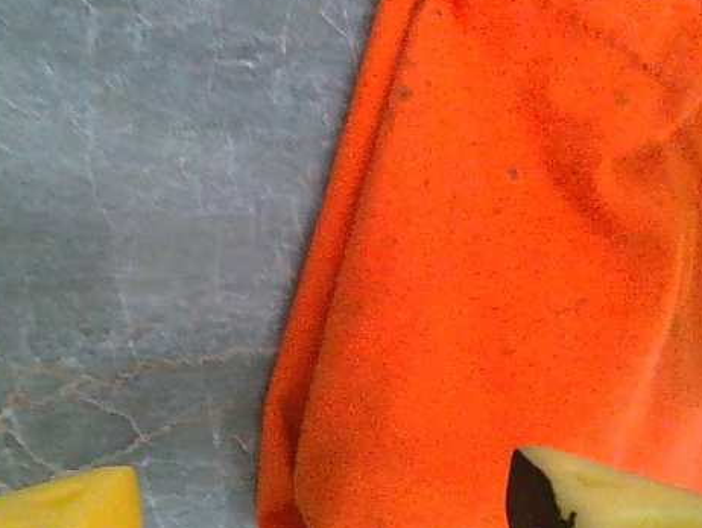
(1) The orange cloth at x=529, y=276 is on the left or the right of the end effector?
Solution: Right.
